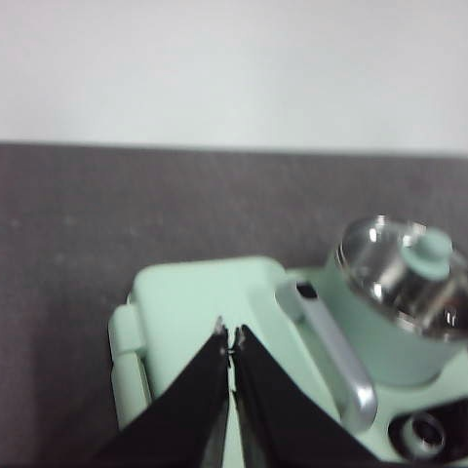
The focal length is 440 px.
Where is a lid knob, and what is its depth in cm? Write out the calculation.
Location: (427, 257)
Edge pixels: (418, 237), (446, 277)
Apparent span = sqrt((446 - 418)^2 + (277 - 237)^2) = 49 px
Actual span ≈ 4.6 cm
Depth = focal length * actual span / apparent span = 440 * 4.6 / 49 = 41.3 cm
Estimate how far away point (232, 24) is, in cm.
68.2
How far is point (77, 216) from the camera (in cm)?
58.8
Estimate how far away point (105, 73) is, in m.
0.67
